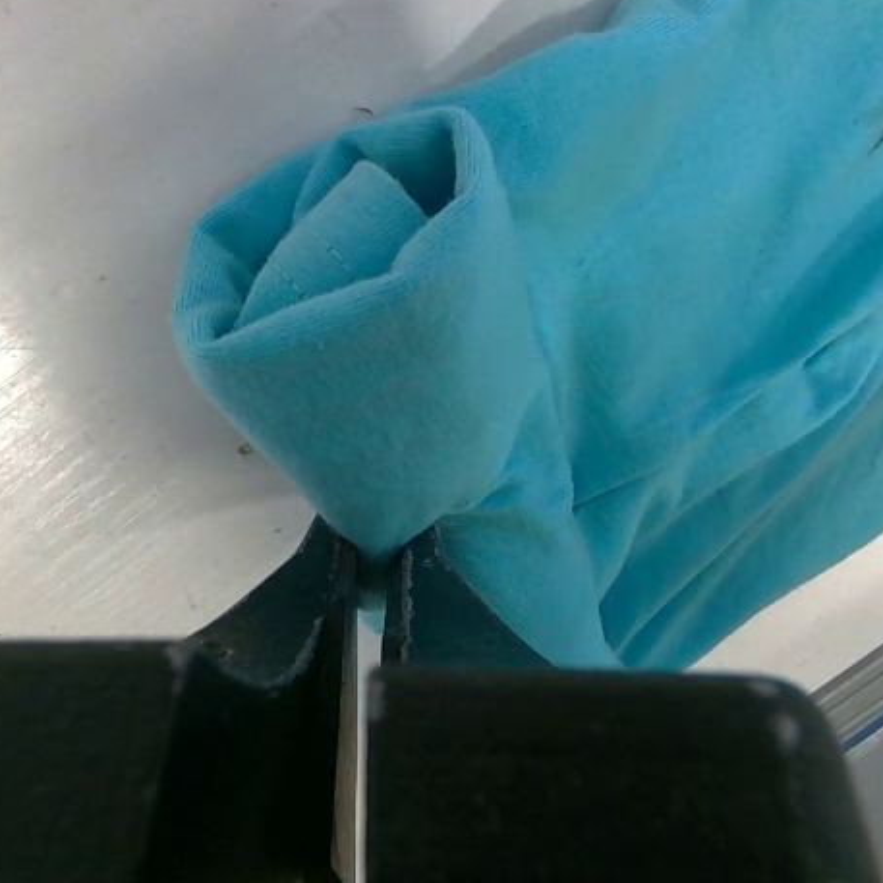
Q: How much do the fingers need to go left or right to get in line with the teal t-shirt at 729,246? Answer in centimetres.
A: right 7.0cm
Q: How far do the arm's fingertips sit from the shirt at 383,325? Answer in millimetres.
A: 57mm
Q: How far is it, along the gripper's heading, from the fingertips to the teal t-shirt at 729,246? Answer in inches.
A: 1.8in
